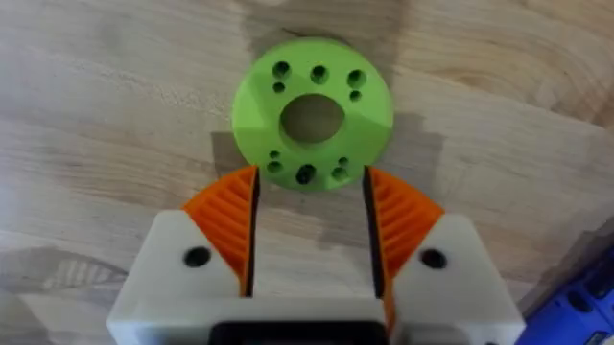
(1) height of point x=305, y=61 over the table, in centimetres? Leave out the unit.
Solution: 2.0
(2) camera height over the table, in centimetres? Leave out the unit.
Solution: 19.8
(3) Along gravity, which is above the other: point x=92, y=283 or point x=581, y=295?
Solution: point x=581, y=295
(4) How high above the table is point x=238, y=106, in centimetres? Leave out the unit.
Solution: 1.9
